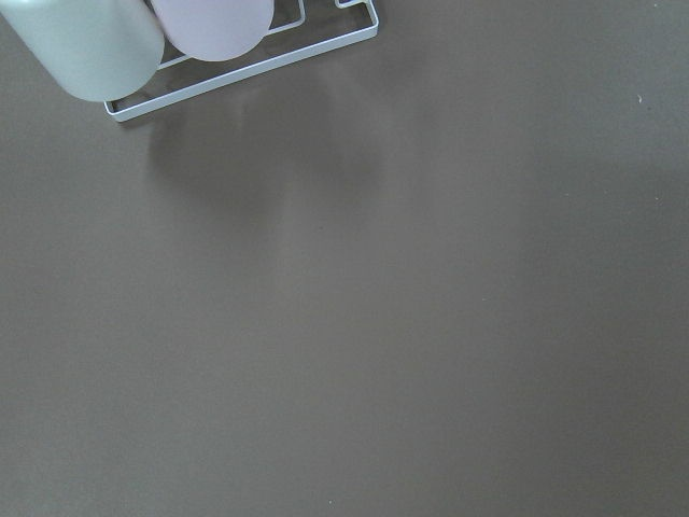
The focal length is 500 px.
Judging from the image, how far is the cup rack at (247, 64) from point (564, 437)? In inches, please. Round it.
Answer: approximately 15 inches
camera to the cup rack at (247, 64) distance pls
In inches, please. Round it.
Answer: approximately 16 inches
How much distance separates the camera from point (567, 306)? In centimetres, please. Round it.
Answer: approximately 40 centimetres
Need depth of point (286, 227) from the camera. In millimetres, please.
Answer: approximately 400 millimetres
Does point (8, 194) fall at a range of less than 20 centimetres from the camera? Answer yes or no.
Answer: no
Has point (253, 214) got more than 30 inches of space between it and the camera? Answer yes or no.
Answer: no
